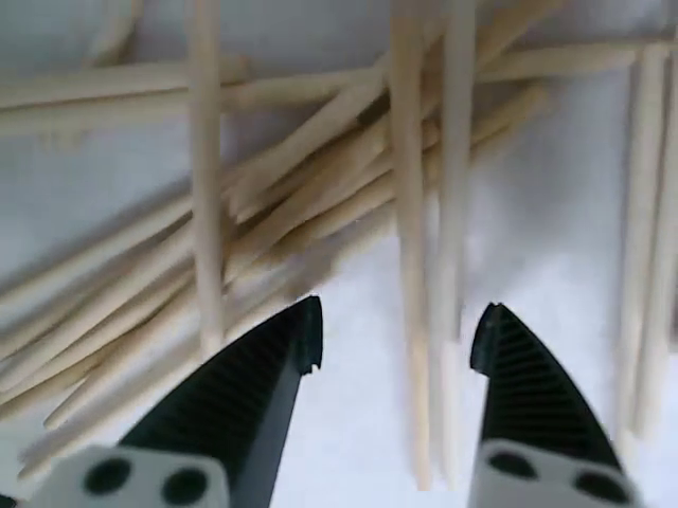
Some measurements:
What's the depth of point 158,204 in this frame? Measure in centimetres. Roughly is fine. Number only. 12
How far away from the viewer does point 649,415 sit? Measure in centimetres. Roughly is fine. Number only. 15
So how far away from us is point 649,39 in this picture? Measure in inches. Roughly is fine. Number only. 4
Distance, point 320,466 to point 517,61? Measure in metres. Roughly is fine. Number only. 0.14
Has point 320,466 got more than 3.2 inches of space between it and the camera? Yep.
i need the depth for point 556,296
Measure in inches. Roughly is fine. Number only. 5
